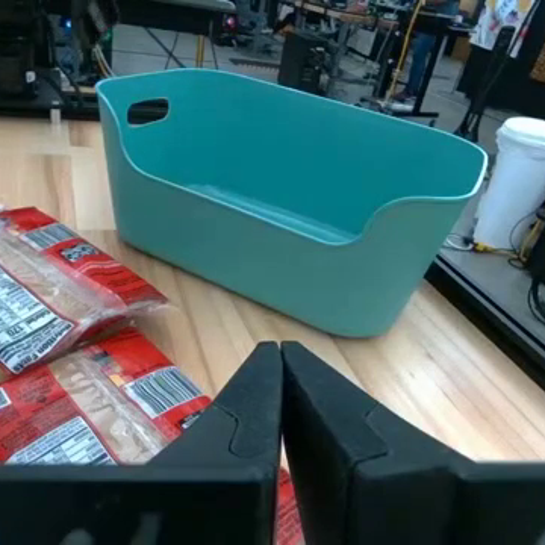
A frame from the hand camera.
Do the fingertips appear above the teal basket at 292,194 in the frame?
no
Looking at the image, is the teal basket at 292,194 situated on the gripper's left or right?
right
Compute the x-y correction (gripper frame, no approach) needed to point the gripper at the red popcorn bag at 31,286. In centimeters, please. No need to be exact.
13 centimeters left, 5 centimeters down
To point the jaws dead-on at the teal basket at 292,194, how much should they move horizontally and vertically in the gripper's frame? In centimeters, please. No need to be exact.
4 centimeters right, 4 centimeters down
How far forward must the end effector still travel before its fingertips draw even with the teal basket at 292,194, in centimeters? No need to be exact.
roughly 39 centimeters
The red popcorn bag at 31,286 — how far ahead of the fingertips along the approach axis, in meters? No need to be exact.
roughly 0.18 meters
